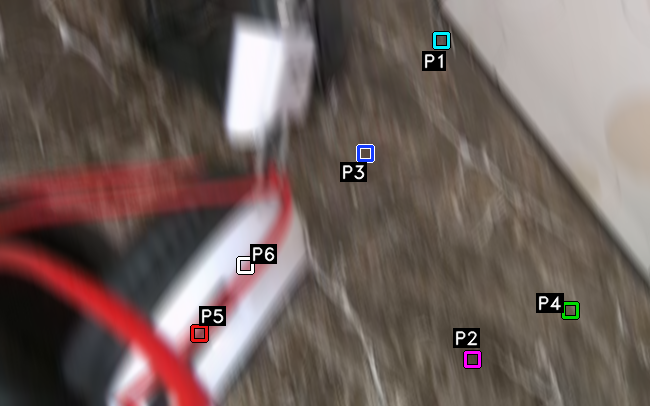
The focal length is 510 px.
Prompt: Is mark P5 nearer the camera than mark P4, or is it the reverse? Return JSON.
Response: {"estimate": "mark P5"}

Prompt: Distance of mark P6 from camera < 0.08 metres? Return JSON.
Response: {"estimate": false}

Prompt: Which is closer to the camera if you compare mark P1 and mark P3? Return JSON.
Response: {"estimate": "mark P3"}

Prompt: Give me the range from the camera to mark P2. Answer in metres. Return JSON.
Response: {"estimate_m": 0.485}

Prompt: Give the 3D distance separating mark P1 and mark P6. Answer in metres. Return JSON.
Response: {"estimate_m": 0.493}

